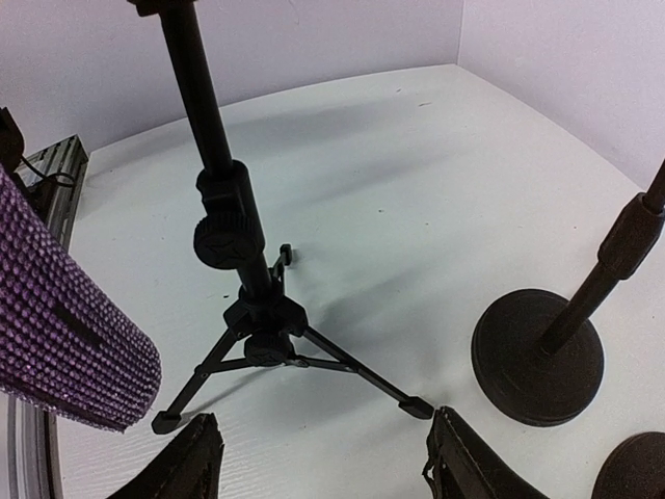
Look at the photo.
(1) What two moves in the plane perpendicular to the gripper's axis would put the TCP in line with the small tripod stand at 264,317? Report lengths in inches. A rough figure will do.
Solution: left: 1 inch, then down: 1 inch
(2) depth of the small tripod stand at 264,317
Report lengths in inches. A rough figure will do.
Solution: 7 inches
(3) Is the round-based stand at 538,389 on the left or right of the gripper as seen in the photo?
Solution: right
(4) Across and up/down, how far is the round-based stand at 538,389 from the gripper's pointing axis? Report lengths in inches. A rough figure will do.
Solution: right: 6 inches, down: 3 inches
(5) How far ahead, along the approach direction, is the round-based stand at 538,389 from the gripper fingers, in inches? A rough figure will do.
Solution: 3 inches
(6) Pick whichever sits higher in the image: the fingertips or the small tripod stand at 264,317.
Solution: the small tripod stand at 264,317
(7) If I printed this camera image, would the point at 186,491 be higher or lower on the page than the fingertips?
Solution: lower
